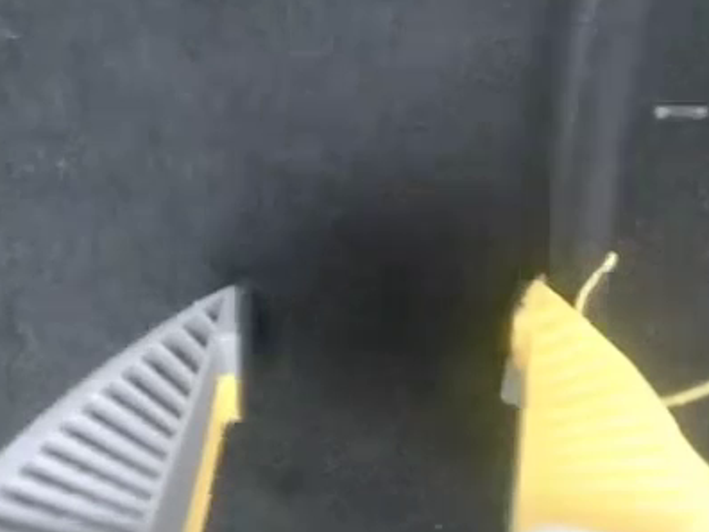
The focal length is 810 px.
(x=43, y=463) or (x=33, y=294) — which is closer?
(x=43, y=463)

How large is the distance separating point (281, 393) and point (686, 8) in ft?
0.27

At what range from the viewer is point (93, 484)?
0.291 ft

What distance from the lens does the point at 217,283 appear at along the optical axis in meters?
0.12

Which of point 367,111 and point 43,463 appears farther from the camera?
point 367,111

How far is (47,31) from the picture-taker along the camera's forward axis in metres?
0.10

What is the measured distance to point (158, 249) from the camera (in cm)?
11.9

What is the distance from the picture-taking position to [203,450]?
4.05 inches

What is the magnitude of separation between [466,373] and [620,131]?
45mm

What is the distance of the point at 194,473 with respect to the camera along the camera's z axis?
0.10 meters

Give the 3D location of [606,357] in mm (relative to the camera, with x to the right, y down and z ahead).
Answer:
(33, 12, 109)

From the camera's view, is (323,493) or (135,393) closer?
(135,393)

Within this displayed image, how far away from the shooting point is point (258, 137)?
0.369 ft

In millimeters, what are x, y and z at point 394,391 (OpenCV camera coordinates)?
(6, 20, 134)

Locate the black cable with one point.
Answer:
[589,85]

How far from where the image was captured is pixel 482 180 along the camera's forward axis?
0.12 metres

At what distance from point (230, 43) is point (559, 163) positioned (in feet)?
0.16

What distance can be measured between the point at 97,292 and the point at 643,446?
0.254 feet
